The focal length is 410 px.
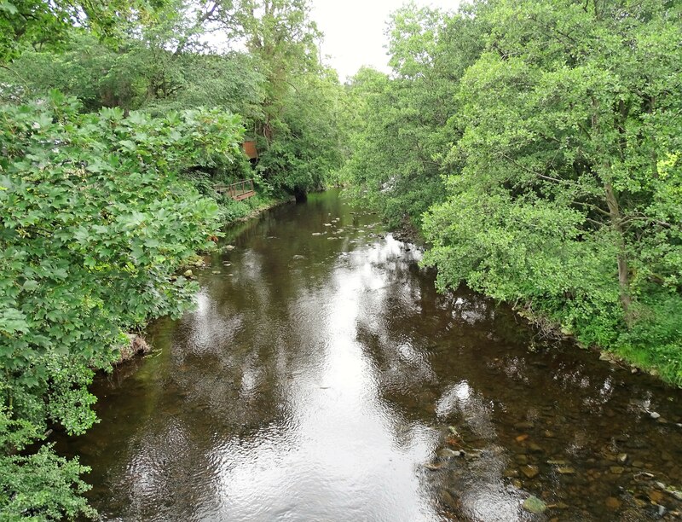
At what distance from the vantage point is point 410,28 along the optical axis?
1889 cm

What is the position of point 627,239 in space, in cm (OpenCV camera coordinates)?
(753, -57, 1087)

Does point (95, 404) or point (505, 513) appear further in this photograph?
point (95, 404)

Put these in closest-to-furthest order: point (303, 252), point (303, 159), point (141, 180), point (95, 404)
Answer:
point (141, 180) < point (95, 404) < point (303, 252) < point (303, 159)

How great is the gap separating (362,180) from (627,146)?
1419cm

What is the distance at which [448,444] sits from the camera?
30.3 feet

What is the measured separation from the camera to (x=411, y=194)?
19453 mm

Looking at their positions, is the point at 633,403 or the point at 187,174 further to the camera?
the point at 187,174

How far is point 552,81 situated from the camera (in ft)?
32.5

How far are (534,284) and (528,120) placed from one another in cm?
537

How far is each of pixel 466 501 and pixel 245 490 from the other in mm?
4275

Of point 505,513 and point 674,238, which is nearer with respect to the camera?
point 505,513

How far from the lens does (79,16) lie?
6.97 m

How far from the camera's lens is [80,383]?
27.1 ft

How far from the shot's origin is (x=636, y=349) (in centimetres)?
1131

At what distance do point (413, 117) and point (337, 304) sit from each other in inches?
362

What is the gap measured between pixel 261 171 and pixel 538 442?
121 feet

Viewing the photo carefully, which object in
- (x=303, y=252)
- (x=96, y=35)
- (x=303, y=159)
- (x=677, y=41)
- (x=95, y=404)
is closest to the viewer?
(x=96, y=35)

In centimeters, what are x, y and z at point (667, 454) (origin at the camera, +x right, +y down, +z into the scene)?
(663, 392, 840)

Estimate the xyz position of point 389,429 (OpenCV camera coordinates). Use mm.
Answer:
(1148, 4012, 9867)

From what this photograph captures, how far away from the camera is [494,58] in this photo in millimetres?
12766

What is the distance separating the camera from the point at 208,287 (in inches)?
763

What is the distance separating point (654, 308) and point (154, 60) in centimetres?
2614
